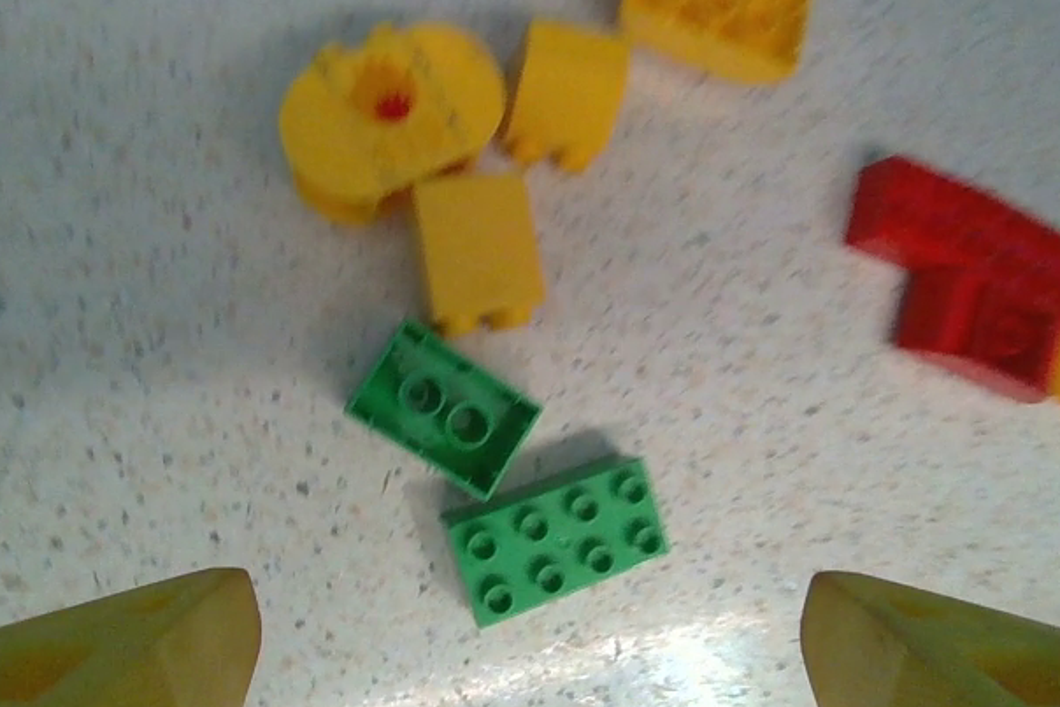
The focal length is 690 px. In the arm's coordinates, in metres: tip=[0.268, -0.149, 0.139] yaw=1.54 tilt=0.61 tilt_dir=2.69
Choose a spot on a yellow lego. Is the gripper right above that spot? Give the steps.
Yellow lego: pixel (702, 6)
Going straight down, the gripper lands at: (419, 497)
Gap right in the image ≈ 0.087 m
Gap up in the image ≈ 0.159 m
Image right, in the arm's axes = (cos(yaw), sin(yaw)) = (cos(1.54), sin(1.54)) = (0.031, 1.000)
Image up, in the arm's axes = (-sin(yaw), cos(yaw)) = (-1.000, 0.031)
Move = gap right × image right + gap up × image up = 0.087 × (0.031, 1.000) + 0.159 × (-1.000, 0.031) = (-0.156, 0.092) m
New position = tip + move = (0.268, -0.149) + (-0.156, 0.092) = (0.112, -0.057) m
Distance to move = √((-0.156)² + 0.092²) = 0.181 m
Lined up (within 0.02 m)? 0.181 ≥ 0.02, so no
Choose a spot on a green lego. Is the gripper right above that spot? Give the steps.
Green lego: pixel (425, 397)
Going straight down, the gripper lands at: (419, 497)
Gap right in the image ≈ -0.001 m
Gap up in the image ≈ 0.031 m
Image right, in the arm's axes = (cos(yaw), sin(yaw)) = (cos(1.54), sin(1.54)) = (0.031, 1.000)
Image up, in the arm's axes = (-sin(yaw), cos(yaw)) = (-1.000, 0.031)
Move = gap right × image right + gap up × image up = -0.001 × (0.031, 1.000) + 0.031 × (-1.000, 0.031) = (-0.031, 0.000) m
New position = tip + move = (0.268, -0.149) + (-0.031, 0.000) = (0.237, -0.149) m
Distance to move = √((-0.031)² + 0.000²) = 0.031 m
Lined up (within 0.02 m)? 0.031 ≥ 0.02, so no
